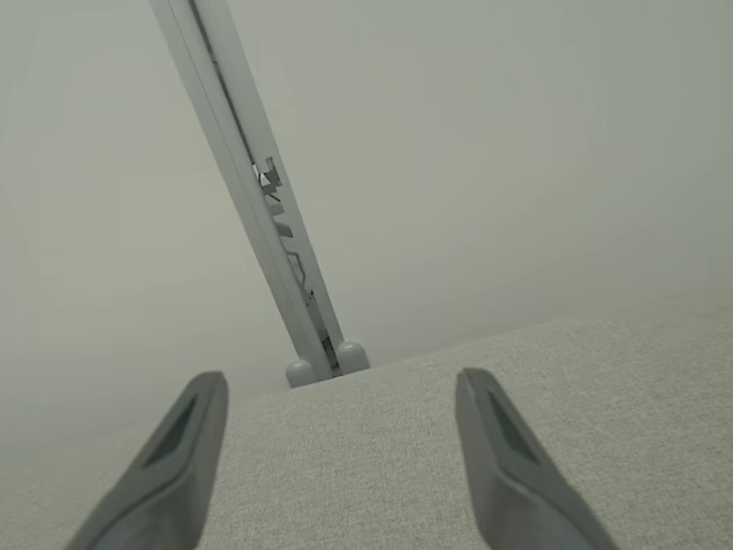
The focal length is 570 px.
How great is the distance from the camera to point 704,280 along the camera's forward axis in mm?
748

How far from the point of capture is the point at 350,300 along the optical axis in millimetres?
748

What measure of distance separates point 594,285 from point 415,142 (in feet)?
0.98

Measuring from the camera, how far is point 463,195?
70.2 cm

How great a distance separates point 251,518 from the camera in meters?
0.32

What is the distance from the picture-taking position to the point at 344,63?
64.9 centimetres

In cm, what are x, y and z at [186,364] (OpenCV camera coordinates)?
(-24.9, 12.3, 75.6)

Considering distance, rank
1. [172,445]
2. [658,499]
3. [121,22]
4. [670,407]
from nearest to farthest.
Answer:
[172,445]
[658,499]
[670,407]
[121,22]

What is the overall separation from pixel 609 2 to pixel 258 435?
0.57 m

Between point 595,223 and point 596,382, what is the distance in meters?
0.40

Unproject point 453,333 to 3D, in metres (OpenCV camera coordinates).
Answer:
(0.116, 0.080, 0.766)

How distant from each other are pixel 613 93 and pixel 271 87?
1.255ft

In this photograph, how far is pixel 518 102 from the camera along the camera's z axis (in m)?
0.67

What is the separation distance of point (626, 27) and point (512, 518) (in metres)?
0.69

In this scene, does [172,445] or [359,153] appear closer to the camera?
[172,445]

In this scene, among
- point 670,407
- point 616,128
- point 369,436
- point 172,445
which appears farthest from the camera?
point 616,128

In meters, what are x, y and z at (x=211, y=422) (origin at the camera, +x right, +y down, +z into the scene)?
(-0.026, 0.025, 0.091)

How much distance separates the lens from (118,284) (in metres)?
0.71

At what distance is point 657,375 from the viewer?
35.7 centimetres

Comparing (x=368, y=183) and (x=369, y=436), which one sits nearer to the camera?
(x=369, y=436)

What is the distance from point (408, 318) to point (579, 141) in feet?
0.96

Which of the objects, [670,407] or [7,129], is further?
[7,129]

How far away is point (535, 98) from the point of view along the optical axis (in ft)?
2.19
